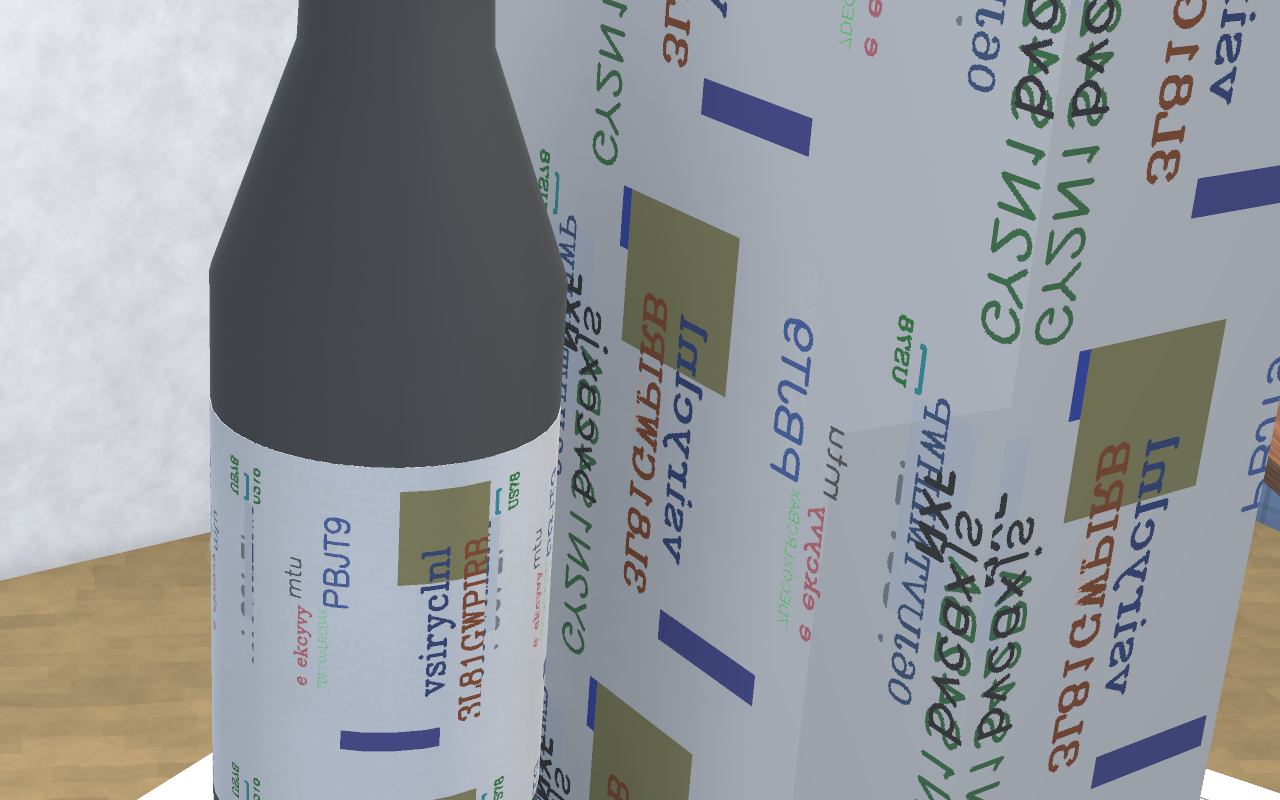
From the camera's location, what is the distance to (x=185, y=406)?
350.5 centimetres

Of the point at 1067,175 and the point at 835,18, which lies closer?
the point at 1067,175

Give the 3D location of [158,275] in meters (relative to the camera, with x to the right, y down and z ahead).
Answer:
(-0.782, -0.202, 3.390)

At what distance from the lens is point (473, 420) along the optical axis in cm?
33.6

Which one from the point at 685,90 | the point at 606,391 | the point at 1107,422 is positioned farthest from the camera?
the point at 606,391

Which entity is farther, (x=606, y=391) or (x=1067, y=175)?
(x=606, y=391)

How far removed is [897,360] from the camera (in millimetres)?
323

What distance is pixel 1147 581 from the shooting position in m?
0.341

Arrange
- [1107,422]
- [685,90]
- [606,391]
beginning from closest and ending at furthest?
[1107,422] → [685,90] → [606,391]

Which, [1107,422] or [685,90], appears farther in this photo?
[685,90]

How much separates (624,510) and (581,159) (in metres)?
0.066

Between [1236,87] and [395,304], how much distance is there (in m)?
0.131

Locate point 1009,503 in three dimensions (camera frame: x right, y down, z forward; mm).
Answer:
(55, 15, 313)

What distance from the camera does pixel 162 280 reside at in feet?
11.147

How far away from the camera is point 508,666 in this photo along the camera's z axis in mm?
360

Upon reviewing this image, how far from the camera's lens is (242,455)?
1.122 ft

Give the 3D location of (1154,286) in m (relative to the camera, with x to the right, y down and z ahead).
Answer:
(0.078, -0.017, 0.315)

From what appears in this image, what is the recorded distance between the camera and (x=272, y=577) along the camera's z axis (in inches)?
13.60

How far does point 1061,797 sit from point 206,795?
193 mm

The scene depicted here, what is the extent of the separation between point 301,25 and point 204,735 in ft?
9.173

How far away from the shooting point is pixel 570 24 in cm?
38.0

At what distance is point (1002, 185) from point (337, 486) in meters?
0.116

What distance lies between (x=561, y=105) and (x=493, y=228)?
0.062 metres
